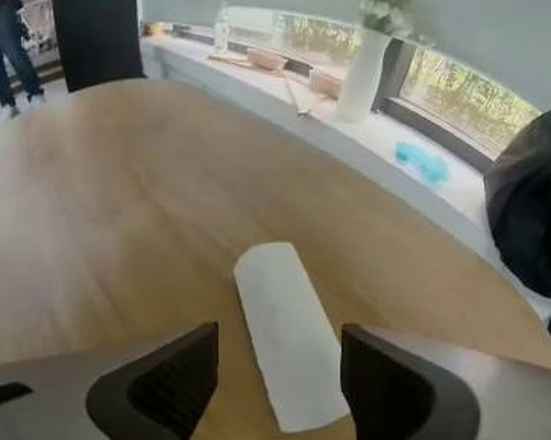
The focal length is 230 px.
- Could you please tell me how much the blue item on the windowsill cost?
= I can't tell from the photo.
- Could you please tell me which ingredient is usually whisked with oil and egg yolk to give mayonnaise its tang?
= Vinegar or lemon juice
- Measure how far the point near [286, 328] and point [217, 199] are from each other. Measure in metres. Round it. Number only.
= 0.14
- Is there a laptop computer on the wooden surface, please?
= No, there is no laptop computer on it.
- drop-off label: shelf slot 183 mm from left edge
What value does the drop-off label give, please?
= 183 mm
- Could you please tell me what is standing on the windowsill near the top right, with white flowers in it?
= A white vase
